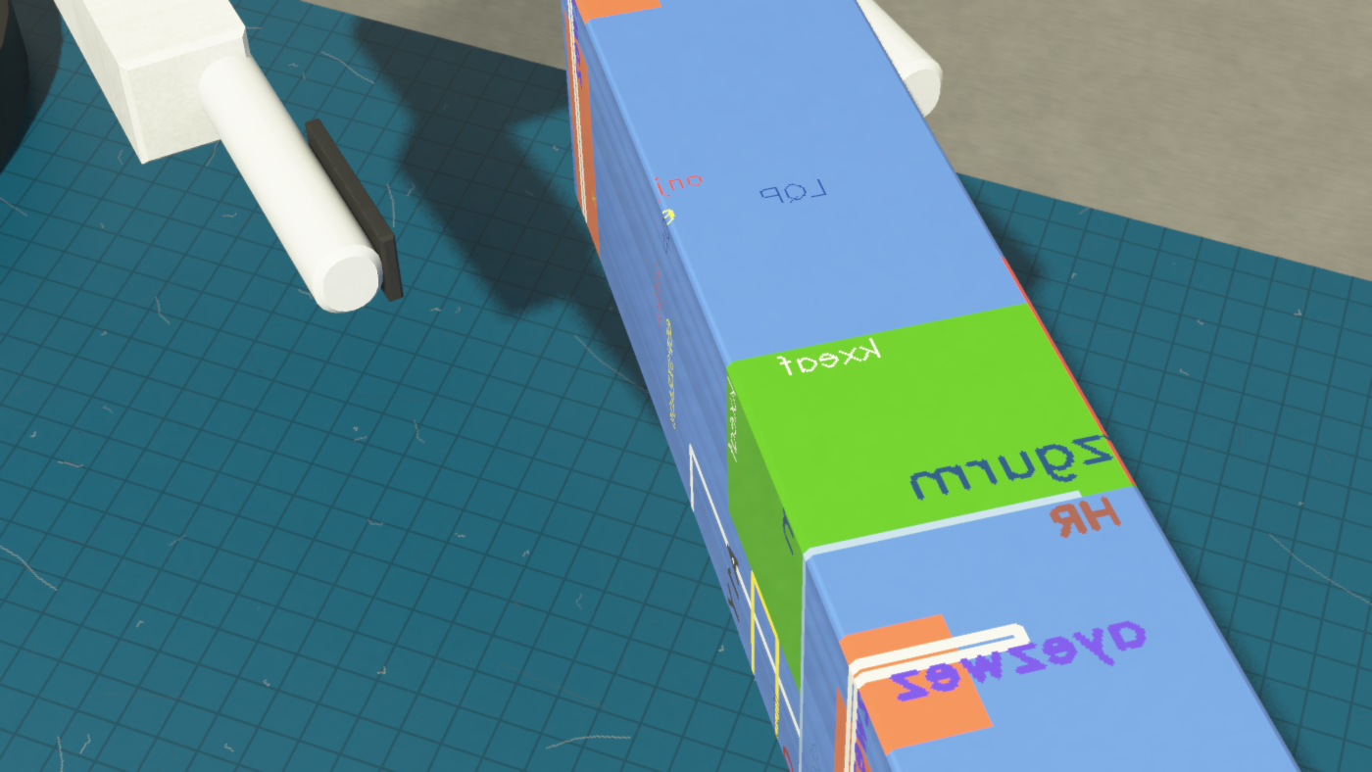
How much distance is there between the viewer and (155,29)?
0.350 meters

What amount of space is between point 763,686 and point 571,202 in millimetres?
341

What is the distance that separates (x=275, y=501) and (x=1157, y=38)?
1384 millimetres

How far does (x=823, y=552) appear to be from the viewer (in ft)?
0.815

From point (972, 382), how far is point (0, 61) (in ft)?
1.356

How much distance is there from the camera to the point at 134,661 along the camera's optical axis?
0.524 metres

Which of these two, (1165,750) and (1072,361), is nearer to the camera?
(1165,750)

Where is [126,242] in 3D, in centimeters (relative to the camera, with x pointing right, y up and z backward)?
(-15.1, 3.9, -60.4)

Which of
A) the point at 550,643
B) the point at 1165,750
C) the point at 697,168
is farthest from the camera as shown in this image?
the point at 550,643

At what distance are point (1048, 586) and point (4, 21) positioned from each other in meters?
0.448

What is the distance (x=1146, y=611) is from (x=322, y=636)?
32.0 centimetres

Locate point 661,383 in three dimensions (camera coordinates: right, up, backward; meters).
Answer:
(-0.003, 0.000, -0.321)

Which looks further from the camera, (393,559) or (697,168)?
(393,559)

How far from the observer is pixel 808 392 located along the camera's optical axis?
0.876 feet

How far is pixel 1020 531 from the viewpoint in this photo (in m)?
0.250

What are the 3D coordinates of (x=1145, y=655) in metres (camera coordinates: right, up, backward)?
(0.049, -0.029, -0.236)

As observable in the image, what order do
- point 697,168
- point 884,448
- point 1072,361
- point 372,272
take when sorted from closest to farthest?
point 884,448 → point 697,168 → point 372,272 → point 1072,361

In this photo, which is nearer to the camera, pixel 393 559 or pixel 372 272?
pixel 372 272

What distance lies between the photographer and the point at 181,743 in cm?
51.1

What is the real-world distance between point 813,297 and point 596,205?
7.8 centimetres

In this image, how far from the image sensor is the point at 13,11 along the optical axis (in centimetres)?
62.5

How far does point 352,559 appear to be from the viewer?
0.542 m

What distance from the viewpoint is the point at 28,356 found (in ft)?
1.900
